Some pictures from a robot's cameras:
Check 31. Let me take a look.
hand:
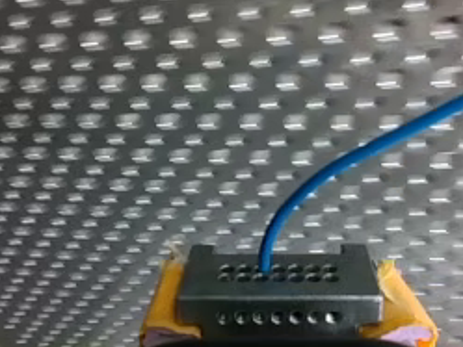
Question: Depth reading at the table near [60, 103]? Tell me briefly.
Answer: 0.270m.

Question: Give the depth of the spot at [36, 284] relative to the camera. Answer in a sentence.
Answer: Its depth is about 0.385m.

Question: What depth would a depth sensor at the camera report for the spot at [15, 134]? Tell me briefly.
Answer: 0.292m from the camera.

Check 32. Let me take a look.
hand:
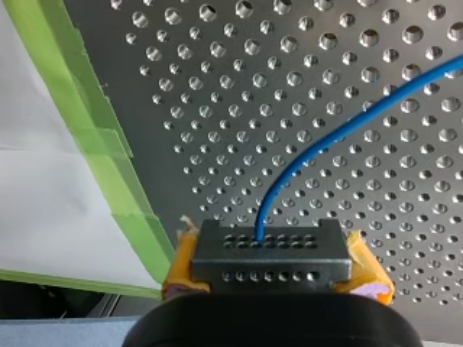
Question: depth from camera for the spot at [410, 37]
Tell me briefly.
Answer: Somewhere near 0.209m.

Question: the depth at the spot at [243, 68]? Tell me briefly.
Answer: Maybe 0.247m.

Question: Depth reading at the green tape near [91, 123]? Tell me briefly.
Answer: Somewhere near 0.315m.

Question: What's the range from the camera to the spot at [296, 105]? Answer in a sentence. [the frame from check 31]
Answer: It's 0.234m away.

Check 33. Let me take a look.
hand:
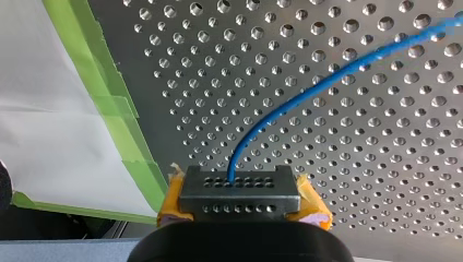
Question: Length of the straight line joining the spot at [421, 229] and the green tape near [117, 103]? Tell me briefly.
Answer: Best guess: 0.327m.

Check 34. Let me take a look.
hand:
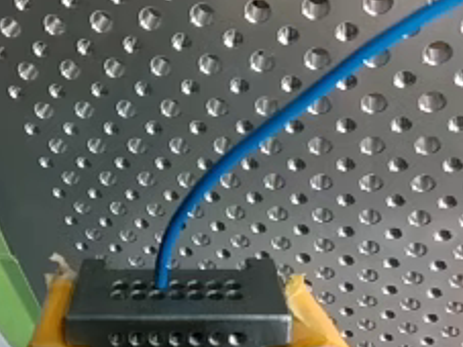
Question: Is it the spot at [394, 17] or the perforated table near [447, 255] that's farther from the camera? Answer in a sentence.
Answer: The perforated table near [447, 255] is further.

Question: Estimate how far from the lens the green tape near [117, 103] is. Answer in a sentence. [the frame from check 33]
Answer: It's 0.315m away.

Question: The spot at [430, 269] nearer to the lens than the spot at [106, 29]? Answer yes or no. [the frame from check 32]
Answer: No

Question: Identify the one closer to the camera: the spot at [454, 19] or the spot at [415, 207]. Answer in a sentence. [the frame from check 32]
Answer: Pretty sure it's the spot at [454, 19].

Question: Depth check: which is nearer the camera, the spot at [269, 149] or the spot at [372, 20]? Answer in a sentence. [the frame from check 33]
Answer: That would be the spot at [372, 20].

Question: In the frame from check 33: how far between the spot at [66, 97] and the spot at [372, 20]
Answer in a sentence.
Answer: My estimate is 0.282m.

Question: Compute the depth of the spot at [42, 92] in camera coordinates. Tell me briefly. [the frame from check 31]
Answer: Close to 0.267m.

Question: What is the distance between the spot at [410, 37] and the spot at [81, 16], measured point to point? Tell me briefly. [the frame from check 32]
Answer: Roughly 0.178m.

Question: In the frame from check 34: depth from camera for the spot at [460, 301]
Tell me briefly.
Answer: 0.307m.

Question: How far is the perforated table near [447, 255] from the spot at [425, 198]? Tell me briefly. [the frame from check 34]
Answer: Estimated: 0.037m.

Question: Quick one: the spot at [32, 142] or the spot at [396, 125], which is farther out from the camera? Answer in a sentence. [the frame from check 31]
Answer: It's the spot at [32, 142].

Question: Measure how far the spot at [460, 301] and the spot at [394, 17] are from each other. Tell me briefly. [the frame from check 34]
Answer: Roughly 0.154m.

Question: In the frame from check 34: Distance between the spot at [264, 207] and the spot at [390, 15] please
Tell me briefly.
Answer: 0.105m or so.

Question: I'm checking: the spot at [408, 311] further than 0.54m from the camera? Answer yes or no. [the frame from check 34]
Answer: No

